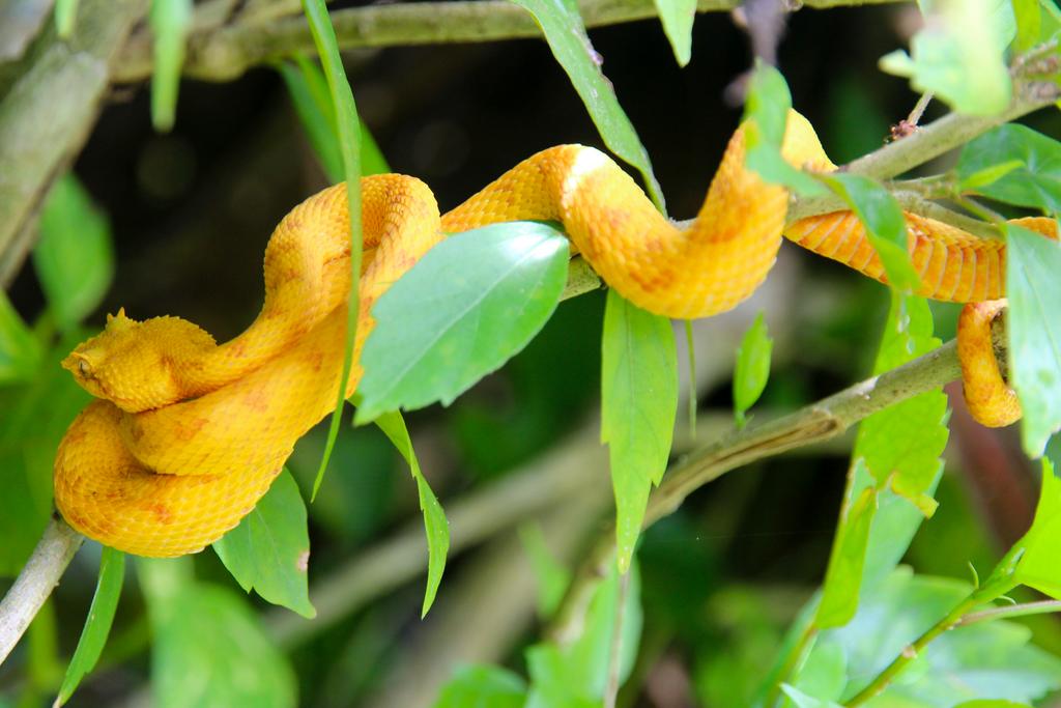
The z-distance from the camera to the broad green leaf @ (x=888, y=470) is 14 inches.
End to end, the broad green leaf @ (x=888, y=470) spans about 3 inches.
